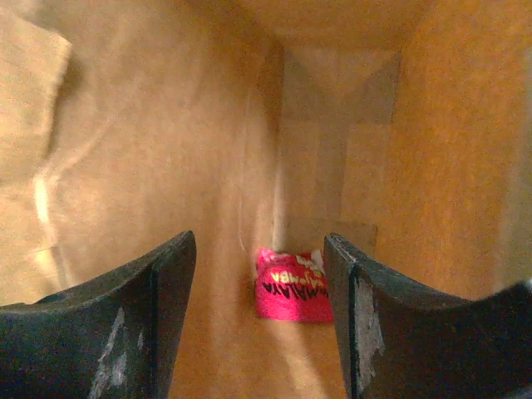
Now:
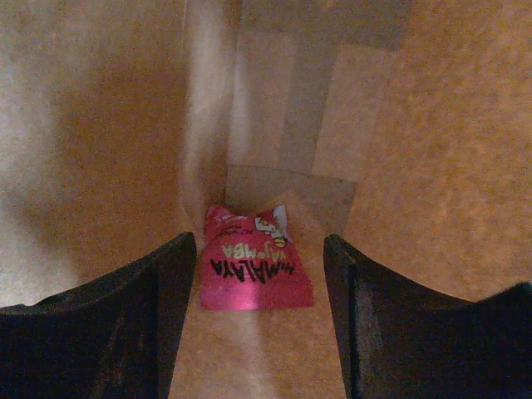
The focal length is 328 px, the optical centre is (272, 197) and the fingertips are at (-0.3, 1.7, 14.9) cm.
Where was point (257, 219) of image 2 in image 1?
[298, 256]
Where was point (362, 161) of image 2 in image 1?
[378, 206]
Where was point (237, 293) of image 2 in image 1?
[284, 306]
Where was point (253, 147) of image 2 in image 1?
[292, 203]
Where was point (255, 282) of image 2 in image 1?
[298, 299]
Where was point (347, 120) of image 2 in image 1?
[362, 176]
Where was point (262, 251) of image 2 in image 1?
[303, 278]
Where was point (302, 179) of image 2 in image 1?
[333, 225]
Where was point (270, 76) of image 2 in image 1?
[302, 150]
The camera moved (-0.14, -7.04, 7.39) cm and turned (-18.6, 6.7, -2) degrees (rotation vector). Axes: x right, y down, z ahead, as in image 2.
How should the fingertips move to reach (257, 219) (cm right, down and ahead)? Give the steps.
Match in image 1: (298, 256)
Lens distortion: small
With the camera's turn undone = (298, 256) rotated by (18.6, -6.7, 2) degrees = (259, 149)
Shift in y = 149 − 219 = -70 px
Pixels from centre = 149 − 197 = -48 px
Depth = (focal length × move down − pixels from centre × move ahead) ÷ shift = (328 × (-7.04) − (-48) × 7.39) ÷ (-70) = (-2309.12 − (-354.72)) ÷ (-70) = -1954.4 ÷ (-70) = 27.9 cm
Right of the camera = (x − centre x) × depth ÷ focal length = (257 − 272) × 27.9 ÷ 328 = -1.3 cm
Down from the camera = (y − centre y) × depth ÷ focal length = (219 − 197) × 27.9 ÷ 328 = 1.9 cm
From the fingertips = (right, down, depth) − fingertips = (-1.3, 1.9, 27.9) − (-0.3, 1.7, 14.9) = (-1.0, 0.2, 13.0) cm
Between the fingers? no
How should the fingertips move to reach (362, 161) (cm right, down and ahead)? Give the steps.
Match in image 1: (378, 206)
Lens distortion: small
With the camera's turn undone = (378, 206) rotated by (18.6, -6.7, 2) degrees = (342, 101)
Shift in y = 101 − 161 = -60 px
Pixels from centre = 101 − 197 = -96 px
Depth = (focal length × move down − pixels from centre × move ahead) ÷ shift = (328 × (-7.04) − (-96) × 7.39) ÷ (-60) = (-2309.12 − (-709.44)) ÷ (-60) = -1599.68 ÷ (-60) = 26.7 cm
Right of the camera = (x − centre x) × depth ÷ focal length = (362 − 272) × 26.7 ÷ 328 = 7.3 cm
Down from the camera = (y − centre y) × depth ÷ focal length = (161 − 197) × 26.7 ÷ 328 = -2.9 cm
From the fingertips = (right, down, depth) − fingertips = (7.3, -2.9, 26.7) − (-0.3, 1.7, 14.9) = (7.6, -4.6, 11.8) cm
Between the fingers? no
